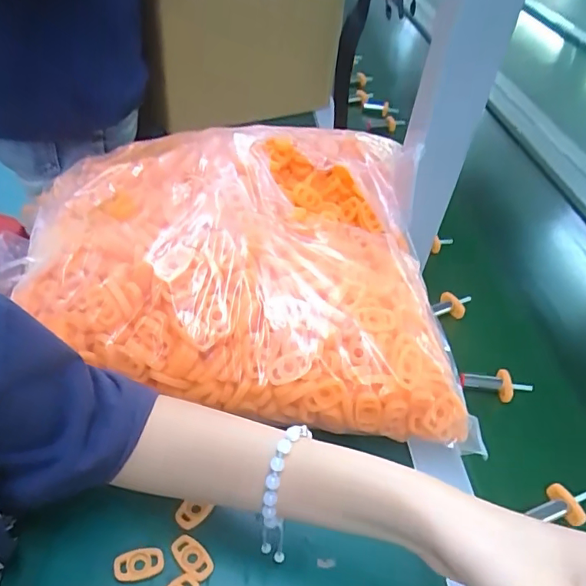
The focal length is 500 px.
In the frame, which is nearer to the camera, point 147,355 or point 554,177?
point 147,355

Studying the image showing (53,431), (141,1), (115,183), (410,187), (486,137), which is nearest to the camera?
(53,431)

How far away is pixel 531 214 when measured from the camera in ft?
3.325

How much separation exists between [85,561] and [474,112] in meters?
0.435

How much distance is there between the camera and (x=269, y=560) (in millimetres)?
325

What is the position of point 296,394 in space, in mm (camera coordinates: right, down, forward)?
(2, 74, 353)

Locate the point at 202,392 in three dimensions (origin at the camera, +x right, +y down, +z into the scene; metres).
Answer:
(-0.066, 0.073, 0.351)

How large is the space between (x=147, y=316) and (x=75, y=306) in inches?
2.16

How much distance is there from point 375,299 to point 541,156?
2.169 ft

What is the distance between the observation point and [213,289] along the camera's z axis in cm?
35.7

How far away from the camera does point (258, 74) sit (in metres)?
0.843

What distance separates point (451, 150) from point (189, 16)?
0.582m

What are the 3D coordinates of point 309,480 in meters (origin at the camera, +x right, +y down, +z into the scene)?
(0.009, 0.103, 0.264)

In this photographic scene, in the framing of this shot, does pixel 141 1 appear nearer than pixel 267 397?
No

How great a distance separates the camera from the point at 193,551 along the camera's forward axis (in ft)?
1.049

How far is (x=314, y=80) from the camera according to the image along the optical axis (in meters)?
0.788

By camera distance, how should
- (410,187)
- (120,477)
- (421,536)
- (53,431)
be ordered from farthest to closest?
(410,187)
(120,477)
(53,431)
(421,536)

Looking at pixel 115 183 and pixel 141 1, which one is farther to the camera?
pixel 141 1

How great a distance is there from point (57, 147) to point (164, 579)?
51.4 cm

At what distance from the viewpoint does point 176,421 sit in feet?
0.985

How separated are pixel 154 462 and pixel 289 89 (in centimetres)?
70.2

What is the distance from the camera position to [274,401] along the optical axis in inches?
13.94

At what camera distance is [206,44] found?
86.2cm
